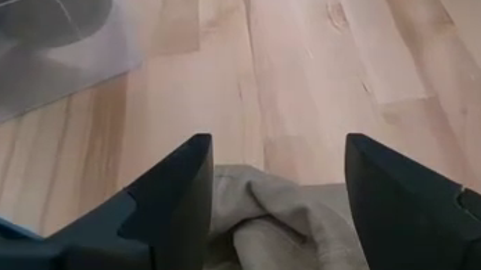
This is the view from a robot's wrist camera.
<question>What is the separation between the fingertips and the tan cloth at (284, 254)?
1. 27.2 centimeters 2. 6.4 centimeters 3. 13.1 centimeters</question>
<answer>3</answer>
